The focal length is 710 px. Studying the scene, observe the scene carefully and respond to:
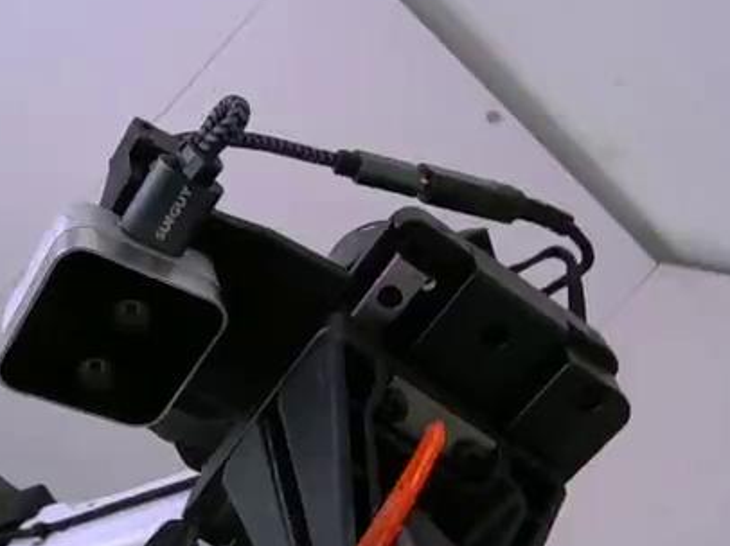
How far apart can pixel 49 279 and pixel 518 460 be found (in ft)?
0.360

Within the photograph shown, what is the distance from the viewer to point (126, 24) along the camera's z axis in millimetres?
803

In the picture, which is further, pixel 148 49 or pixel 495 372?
pixel 148 49

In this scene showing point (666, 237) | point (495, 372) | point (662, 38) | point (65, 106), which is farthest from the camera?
point (666, 237)

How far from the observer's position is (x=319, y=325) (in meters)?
0.179

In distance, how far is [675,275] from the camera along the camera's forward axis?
935mm

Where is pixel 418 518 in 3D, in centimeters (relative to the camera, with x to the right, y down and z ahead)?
(0.6, 3.0, 8.7)

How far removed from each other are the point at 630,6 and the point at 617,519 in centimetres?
47.6

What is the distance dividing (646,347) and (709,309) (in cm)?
8.0

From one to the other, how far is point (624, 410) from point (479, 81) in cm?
79.0

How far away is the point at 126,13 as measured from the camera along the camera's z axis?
80.1 cm

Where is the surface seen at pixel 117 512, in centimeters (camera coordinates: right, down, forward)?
(-11.5, 11.2, 31.6)

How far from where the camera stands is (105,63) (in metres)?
0.803

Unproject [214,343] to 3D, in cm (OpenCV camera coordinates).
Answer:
(-3.8, 1.8, 17.5)

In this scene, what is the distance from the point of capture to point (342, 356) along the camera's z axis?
15.3 cm

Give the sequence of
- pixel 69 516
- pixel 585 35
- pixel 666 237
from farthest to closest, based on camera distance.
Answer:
pixel 666 237 → pixel 585 35 → pixel 69 516

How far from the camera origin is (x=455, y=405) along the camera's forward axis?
0.534ft

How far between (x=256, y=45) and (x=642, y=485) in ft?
2.093

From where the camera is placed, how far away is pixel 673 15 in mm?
608

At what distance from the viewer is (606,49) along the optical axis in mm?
714

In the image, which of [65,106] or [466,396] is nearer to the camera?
[466,396]

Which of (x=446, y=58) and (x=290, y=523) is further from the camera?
(x=446, y=58)

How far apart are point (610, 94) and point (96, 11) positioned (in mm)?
579
